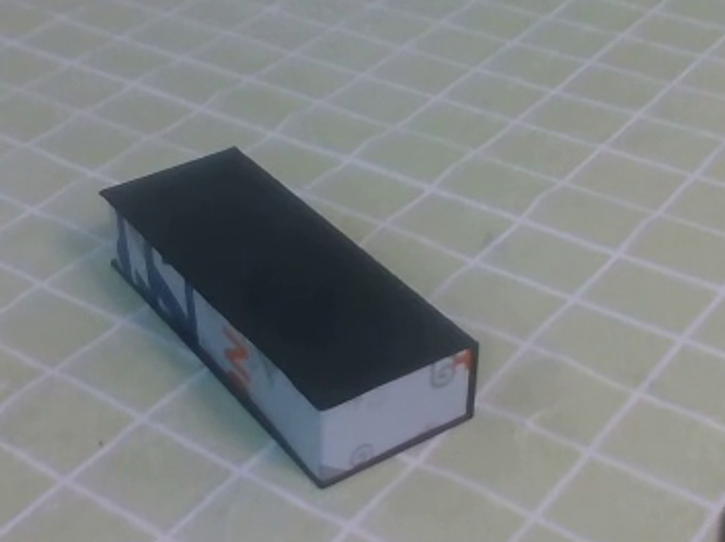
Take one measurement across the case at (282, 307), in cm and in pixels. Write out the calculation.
True size: about 7.4 cm
Edges: (214, 373), (353, 241)
Size in the image = sqrt((353 - 214)^2 + (373 - 241)^2) = 192 px
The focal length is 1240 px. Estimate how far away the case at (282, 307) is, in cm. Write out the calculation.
Distance = focal length * true size / size in the image = 1240 * 7.4 / 192 = 47.8 cm
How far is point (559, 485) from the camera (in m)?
0.43
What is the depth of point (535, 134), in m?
0.61
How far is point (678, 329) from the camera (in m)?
0.49
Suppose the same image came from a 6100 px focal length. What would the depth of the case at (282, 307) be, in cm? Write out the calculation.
Distance = focal length * true size / size in the image = 6100 * 7.4 / 192 = 235.1 cm
